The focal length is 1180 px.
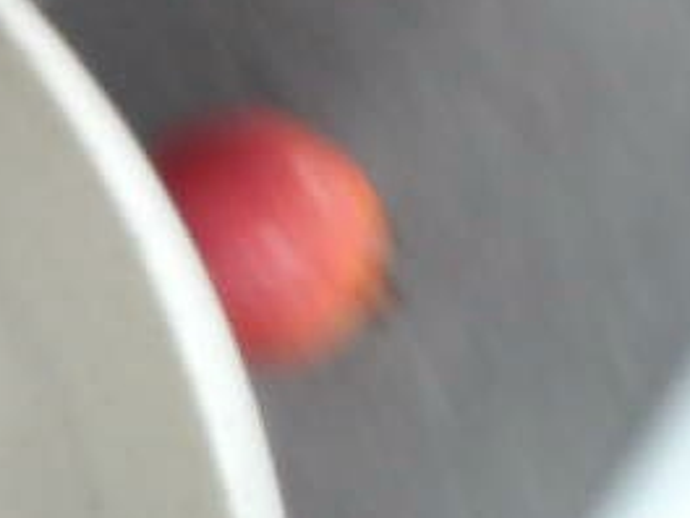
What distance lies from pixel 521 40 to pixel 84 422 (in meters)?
0.374

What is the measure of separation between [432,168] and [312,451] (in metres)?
0.121

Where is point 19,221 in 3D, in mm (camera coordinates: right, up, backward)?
(-41, 5, -148)

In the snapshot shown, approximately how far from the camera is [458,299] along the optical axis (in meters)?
0.445

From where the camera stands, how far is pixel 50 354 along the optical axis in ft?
0.491

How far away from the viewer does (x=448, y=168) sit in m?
0.461

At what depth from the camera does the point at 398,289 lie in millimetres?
440

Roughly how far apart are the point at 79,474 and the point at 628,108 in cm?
38.7

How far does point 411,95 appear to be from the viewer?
467 millimetres

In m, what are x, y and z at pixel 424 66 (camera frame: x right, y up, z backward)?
(0.031, 0.075, -0.473)

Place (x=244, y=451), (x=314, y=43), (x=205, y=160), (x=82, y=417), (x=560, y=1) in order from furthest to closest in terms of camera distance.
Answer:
(x=560, y=1) > (x=314, y=43) > (x=205, y=160) > (x=82, y=417) > (x=244, y=451)

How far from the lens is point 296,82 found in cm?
45.4

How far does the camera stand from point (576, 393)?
1.466ft

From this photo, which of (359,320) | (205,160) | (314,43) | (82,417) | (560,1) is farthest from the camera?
(560,1)

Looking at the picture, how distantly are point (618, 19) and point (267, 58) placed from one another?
154 mm

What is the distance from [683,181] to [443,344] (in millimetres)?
130

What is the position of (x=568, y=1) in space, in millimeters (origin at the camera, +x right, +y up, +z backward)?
(92, 106, -503)

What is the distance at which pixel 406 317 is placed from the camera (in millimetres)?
437

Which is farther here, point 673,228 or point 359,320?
point 673,228

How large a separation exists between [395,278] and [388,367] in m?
0.034

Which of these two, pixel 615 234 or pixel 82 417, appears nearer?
pixel 82 417

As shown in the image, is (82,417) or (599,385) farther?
(599,385)

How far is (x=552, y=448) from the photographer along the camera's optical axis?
0.437m
